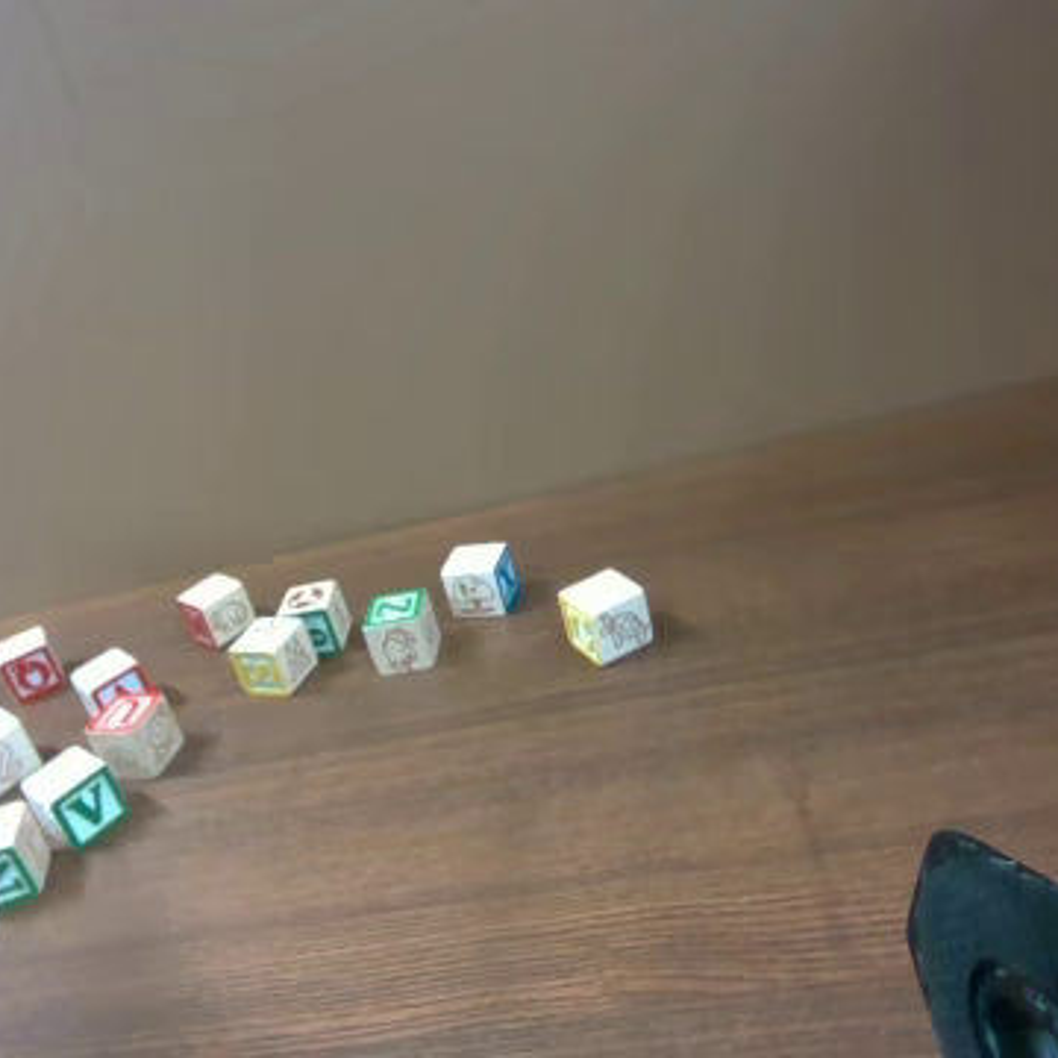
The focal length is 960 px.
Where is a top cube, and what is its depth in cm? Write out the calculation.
Pixel: (477, 571)
Edge pixels: (442, 580), (518, 580)
Apparent span = 518 - 442 = 76 px
Physical span ≈ 4.0 cm
Depth = focal length × physical span / apparent span = 960 × 4.0 / 76 = 50.5 cm
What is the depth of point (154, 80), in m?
0.53
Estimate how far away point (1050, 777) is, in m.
0.32
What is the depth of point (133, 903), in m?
0.38
